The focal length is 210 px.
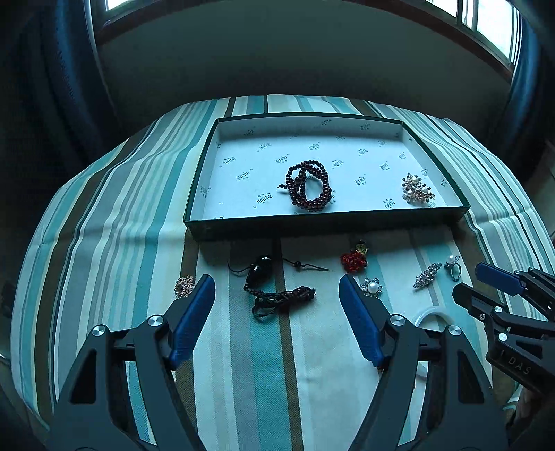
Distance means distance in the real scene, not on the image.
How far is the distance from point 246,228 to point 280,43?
68.3 centimetres

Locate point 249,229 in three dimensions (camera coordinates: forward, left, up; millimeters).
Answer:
(193, 25, -5)

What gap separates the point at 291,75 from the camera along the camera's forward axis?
0.615 metres

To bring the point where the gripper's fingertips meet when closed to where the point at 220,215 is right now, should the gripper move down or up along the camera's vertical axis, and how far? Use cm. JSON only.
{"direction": "up", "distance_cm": 4.4}

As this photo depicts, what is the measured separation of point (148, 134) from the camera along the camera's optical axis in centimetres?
41.3

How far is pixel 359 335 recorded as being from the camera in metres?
0.081

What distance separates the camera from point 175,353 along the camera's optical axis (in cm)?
6.1

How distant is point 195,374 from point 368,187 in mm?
274

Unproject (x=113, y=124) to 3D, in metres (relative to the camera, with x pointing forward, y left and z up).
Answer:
(0.580, 0.634, 0.387)

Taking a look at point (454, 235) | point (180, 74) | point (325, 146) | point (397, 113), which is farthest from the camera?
point (180, 74)

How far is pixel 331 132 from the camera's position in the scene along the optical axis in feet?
1.078

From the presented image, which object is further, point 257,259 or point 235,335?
point 257,259

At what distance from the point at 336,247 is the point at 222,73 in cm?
71.3

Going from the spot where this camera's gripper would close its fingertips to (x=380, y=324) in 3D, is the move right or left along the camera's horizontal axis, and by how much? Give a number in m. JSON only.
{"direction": "right", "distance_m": 0.042}

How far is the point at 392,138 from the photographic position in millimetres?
330

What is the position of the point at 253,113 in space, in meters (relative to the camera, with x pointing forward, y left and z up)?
(0.414, 0.051, 0.239)

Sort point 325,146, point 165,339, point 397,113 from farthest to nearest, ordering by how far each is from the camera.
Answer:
point 397,113
point 325,146
point 165,339

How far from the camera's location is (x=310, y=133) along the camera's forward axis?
0.326 metres

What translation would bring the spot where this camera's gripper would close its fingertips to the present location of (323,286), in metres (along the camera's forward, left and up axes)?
(0.048, -0.041, -0.020)

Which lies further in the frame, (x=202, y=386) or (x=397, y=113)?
(x=397, y=113)

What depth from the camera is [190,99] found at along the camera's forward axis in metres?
0.651

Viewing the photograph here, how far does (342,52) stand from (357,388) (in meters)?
0.850

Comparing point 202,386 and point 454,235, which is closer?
point 202,386

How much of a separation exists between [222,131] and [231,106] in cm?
19.9

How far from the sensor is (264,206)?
23.1 centimetres

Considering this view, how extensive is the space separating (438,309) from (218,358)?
0.669 ft

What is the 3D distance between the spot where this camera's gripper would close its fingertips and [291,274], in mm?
58
